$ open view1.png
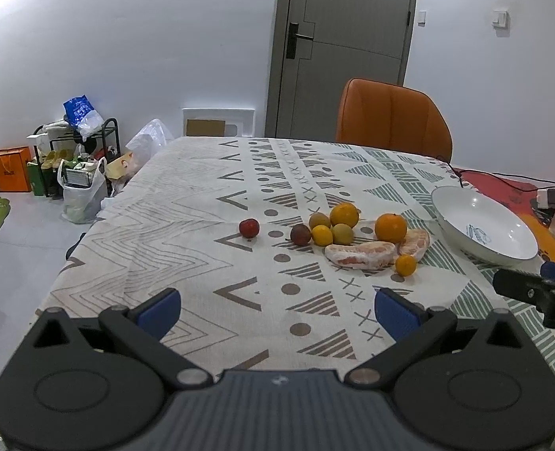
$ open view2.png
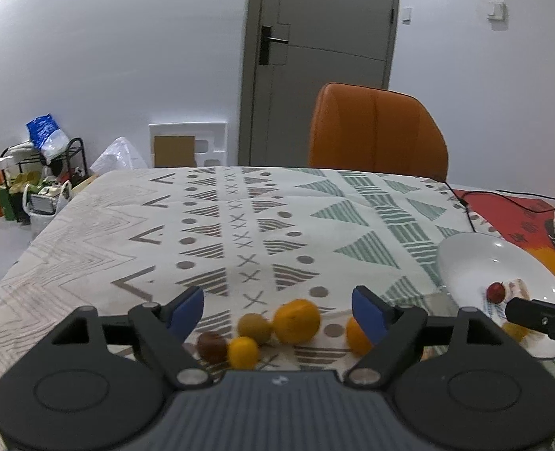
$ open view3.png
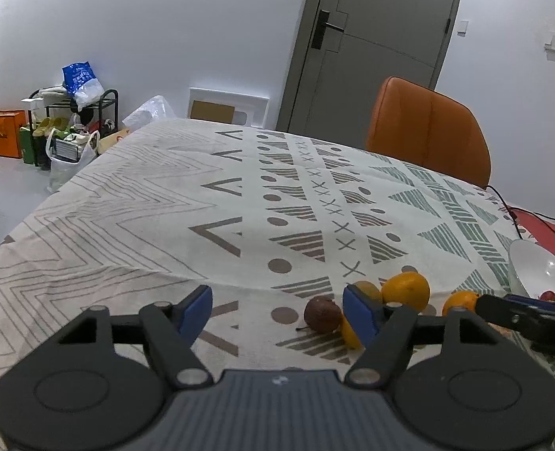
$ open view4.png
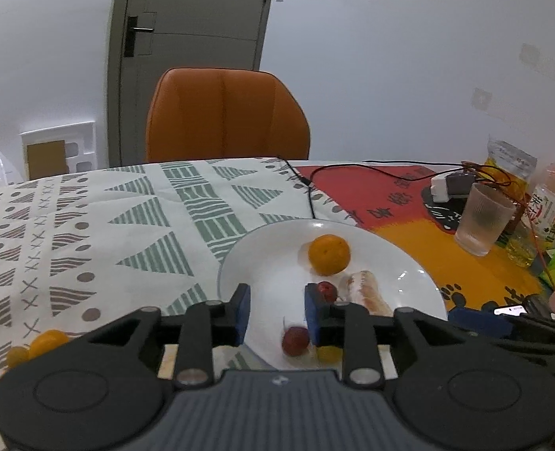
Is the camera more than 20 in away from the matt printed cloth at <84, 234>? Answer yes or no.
No

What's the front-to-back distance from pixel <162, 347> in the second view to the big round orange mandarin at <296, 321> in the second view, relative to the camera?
5.6 in

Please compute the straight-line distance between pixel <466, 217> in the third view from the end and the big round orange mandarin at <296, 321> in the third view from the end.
15.6 in

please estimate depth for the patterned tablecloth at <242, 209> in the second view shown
15.5 in

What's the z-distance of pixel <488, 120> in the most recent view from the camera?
23.5 in

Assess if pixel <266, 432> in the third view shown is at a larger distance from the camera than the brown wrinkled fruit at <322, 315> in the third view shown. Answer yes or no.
No

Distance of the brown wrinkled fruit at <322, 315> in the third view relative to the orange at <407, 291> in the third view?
2.6 in

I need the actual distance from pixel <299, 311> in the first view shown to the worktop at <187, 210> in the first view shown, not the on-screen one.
8.2 in

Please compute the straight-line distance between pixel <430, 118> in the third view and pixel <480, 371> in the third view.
34.4 in

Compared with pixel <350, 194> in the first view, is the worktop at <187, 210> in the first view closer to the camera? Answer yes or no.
Yes

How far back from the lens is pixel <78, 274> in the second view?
10.0 in

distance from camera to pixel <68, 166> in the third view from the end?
53.6 in

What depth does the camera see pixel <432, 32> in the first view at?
50.1 in

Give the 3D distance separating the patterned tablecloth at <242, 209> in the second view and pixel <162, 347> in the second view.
12.9 in

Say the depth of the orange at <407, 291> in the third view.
7.5 in

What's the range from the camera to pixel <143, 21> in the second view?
47.7 in

